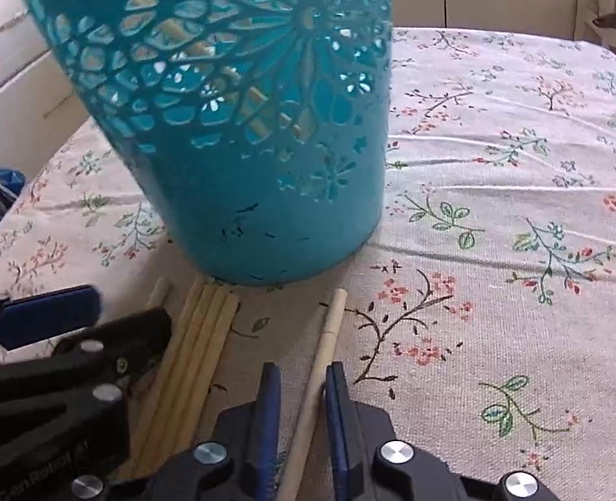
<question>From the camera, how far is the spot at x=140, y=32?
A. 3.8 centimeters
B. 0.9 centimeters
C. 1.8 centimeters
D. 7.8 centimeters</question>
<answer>D.</answer>
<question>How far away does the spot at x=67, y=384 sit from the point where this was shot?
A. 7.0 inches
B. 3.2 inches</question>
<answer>B.</answer>
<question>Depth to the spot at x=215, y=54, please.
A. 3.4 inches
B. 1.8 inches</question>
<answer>A.</answer>
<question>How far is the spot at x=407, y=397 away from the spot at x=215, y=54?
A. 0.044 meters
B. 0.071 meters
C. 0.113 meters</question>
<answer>C.</answer>
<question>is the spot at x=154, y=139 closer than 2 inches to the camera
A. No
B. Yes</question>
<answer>A.</answer>
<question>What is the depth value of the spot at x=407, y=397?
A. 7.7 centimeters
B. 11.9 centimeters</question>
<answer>B.</answer>
